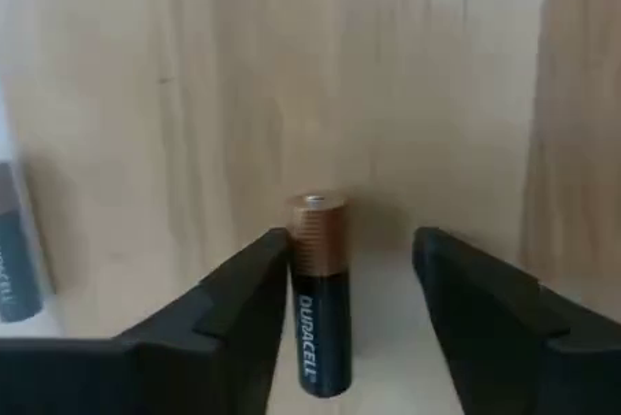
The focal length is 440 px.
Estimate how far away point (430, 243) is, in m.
0.097
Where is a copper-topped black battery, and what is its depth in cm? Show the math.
Position in the image: (319, 295)
Edge pixels: (295, 296), (349, 294)
Apparent span = √((349 − 295)² + (296 − 294)²) = 54 px
True span ≈ 1.2 cm
Depth = focal length × true span / apparent span = 440 × 1.2 / 54 = 9.8 cm
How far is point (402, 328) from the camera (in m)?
0.108
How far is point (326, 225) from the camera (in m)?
0.092
